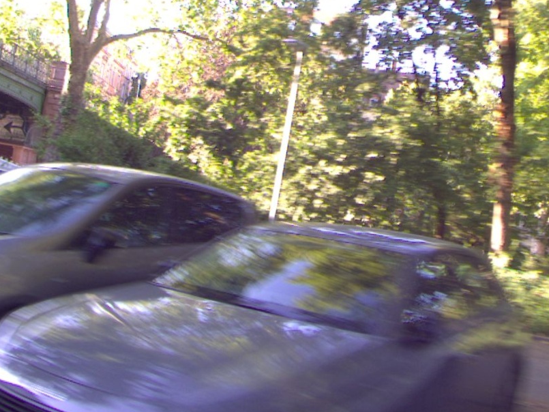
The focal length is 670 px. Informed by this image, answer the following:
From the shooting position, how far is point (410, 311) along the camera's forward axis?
358 cm

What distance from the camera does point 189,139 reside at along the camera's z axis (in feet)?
59.9

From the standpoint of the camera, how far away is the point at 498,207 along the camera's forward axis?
12387 mm

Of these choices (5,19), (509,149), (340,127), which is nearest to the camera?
(509,149)

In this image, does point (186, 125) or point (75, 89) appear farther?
point (75, 89)

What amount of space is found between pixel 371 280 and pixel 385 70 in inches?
425

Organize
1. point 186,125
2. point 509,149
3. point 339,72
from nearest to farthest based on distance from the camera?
point 509,149 → point 339,72 → point 186,125

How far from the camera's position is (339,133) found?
14.2 meters

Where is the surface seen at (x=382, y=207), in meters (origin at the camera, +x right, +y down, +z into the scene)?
(2.64, 0.05, 16.28)

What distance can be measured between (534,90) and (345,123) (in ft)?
55.2

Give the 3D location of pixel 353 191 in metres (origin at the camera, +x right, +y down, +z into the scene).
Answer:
(1.62, -0.29, 13.62)

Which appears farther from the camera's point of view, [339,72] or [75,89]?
[75,89]

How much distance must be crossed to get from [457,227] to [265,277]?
1242cm

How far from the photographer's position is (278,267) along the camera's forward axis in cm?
488

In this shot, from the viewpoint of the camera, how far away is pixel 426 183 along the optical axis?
44.4 feet

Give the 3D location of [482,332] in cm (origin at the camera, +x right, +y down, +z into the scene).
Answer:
(129, 75, 409)

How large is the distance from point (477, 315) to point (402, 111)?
11.2m

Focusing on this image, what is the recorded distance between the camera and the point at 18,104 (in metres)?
43.9

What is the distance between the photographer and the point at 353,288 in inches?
215

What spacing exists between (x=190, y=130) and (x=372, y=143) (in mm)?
6174

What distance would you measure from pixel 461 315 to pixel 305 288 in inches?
47.3

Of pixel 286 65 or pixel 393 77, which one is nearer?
pixel 393 77

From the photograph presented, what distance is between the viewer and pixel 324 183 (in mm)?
13843
